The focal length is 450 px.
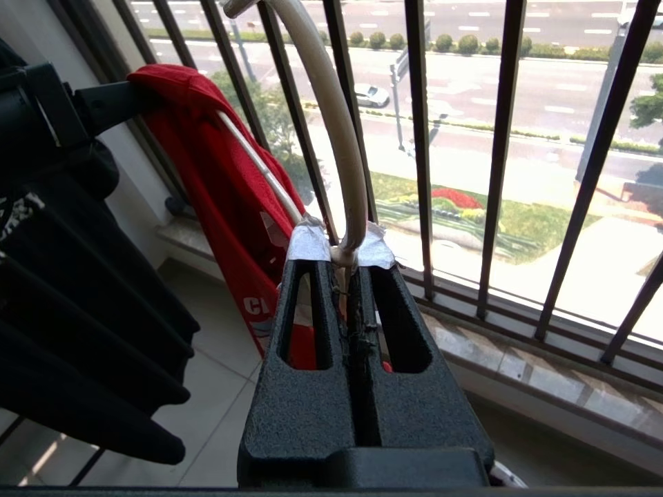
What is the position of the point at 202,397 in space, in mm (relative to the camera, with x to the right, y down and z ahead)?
(-432, 501, 1470)

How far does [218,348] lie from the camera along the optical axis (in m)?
1.568

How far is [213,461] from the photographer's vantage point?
1.336m

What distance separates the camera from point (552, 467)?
3.709 feet

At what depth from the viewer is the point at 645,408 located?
2.983 ft

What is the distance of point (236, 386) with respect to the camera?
4.805 ft

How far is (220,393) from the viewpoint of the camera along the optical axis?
4.807ft

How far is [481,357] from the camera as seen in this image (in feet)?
3.441

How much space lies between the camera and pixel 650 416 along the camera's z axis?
2.951 feet

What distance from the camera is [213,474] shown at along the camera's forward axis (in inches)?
51.71
